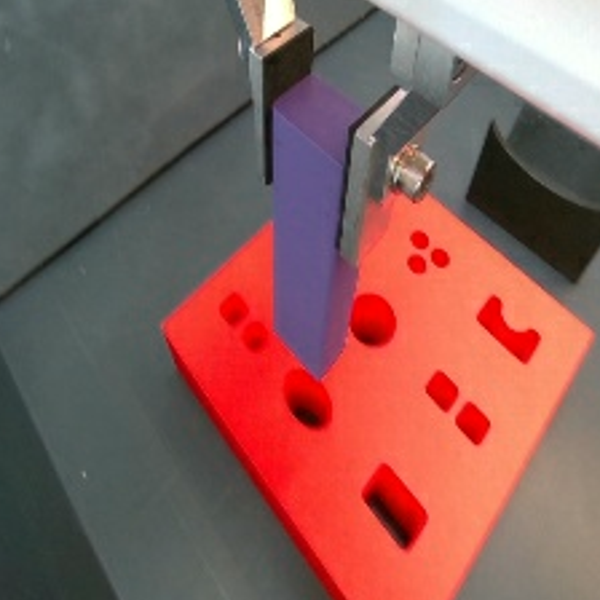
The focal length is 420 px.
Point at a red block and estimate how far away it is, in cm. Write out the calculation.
Location: (392, 472)
Edge pixels: (274, 505), (487, 247)
Apparent span = √((487 − 274)² + (505 − 247)²) = 335 px
Actual span ≈ 22.5 cm
Distance from the camera = focal length × actual span / apparent span = 420 × 22.5 / 335 = 28.2 cm
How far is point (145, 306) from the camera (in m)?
0.381
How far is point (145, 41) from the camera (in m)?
0.437
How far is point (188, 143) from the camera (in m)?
0.465
